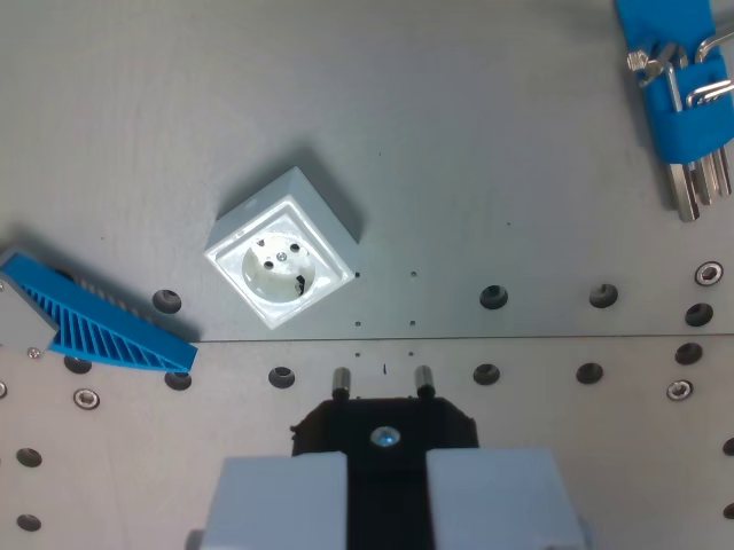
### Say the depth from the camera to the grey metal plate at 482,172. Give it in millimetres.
about 409 millimetres

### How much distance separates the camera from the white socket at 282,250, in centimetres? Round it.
about 39 centimetres

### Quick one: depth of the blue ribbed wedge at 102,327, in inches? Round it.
about 16 inches

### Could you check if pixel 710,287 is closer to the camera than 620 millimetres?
yes

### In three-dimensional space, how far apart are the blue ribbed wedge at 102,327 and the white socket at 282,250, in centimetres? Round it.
about 12 centimetres

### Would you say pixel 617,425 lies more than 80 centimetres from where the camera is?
no

